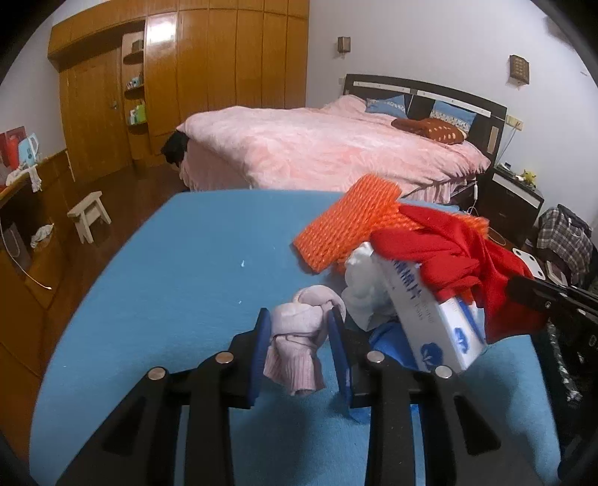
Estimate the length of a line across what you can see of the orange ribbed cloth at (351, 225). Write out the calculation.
True size ≈ 12.4 cm
Endpoints: (301, 255), (396, 199)
Size in the image = sqrt((396 - 301)^2 + (255 - 199)^2) = 110 px
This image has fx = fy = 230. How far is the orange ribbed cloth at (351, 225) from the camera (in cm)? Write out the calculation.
Distance from the camera = focal length * true size / size in the image = 230 * 12.4 / 110 = 25.9 cm
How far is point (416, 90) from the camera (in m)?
1.61
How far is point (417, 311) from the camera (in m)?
0.13
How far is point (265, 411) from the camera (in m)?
0.14
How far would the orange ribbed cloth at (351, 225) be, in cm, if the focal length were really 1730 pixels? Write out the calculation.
Distance from the camera = focal length * true size / size in the image = 1730 * 12.4 / 110 = 195.0 cm
